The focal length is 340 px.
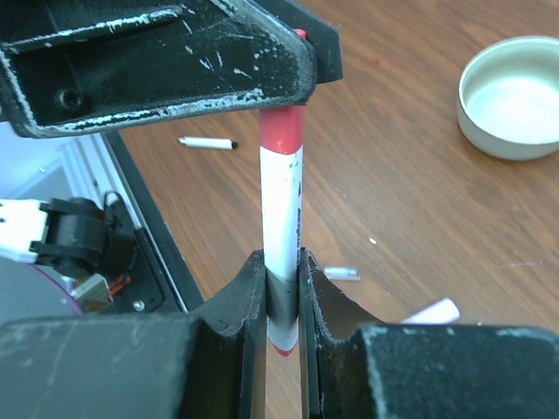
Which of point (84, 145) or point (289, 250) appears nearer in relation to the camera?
point (289, 250)

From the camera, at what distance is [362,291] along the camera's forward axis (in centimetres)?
41.5

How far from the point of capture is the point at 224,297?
92 mm

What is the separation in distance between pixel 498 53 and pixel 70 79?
0.478m

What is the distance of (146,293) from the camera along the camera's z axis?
483 mm

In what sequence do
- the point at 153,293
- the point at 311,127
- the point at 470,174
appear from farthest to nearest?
1. the point at 311,127
2. the point at 153,293
3. the point at 470,174

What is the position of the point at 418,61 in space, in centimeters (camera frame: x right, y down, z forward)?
(19.6, -22.8, 50.5)

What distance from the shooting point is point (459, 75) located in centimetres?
47.9

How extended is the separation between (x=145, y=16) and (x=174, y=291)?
45.2cm

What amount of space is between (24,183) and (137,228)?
1.006 feet

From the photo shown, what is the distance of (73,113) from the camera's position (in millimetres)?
98

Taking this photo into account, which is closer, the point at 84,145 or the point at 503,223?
the point at 503,223

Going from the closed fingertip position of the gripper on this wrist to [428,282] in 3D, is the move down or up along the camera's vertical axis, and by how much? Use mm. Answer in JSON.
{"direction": "down", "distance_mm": 61}

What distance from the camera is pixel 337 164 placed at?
0.483m

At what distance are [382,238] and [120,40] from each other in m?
0.385

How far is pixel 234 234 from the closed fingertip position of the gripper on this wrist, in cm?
34.8

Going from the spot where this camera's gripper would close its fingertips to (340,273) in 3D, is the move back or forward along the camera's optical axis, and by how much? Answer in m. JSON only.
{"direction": "forward", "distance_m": 0.274}

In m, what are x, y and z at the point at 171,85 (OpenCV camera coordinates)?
(-0.030, -0.034, 0.089)

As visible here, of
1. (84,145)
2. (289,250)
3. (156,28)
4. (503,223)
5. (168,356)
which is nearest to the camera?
(168,356)

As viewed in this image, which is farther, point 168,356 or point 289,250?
point 289,250

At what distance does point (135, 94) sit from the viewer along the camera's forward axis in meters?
0.093

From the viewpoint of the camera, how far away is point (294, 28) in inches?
3.54

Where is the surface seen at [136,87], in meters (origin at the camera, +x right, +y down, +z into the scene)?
(-0.041, -0.035, 0.093)

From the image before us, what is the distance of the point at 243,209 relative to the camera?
50.0cm

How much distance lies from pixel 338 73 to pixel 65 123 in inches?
3.02

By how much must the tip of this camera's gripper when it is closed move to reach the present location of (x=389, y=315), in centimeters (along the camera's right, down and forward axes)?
(12.1, 9.9, 24.7)

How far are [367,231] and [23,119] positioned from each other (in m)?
0.390
